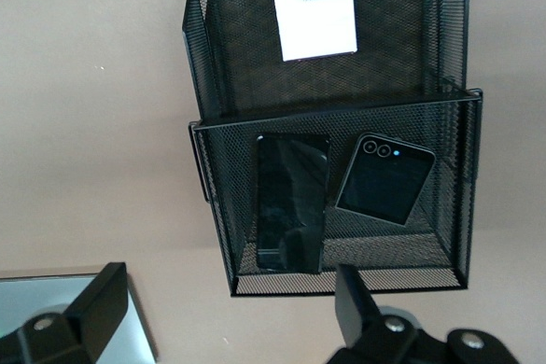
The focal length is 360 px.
Need to align with the pale lavender-white phone near 315,9: what's my horizontal and vertical correction (cm)?
right 7 / up 16
Give me the in-plane correction for aiming the gripper at the small squarish black phone near 385,180. Answer in cm.
right 13 / up 0
I need to center on the long slim black phone near 290,202. Shift left or right?
right
Suppose you drive the end effector forward by 12 cm. Would you still come up short of the long slim black phone near 290,202? (yes/no)
Yes.
What's the approach-axis offset to the small squarish black phone near 385,180 from the fingertips (cm)?
17
Forward gap along the gripper's axis between gripper tips and the pale lavender-white phone near 315,9 (cm)?
20
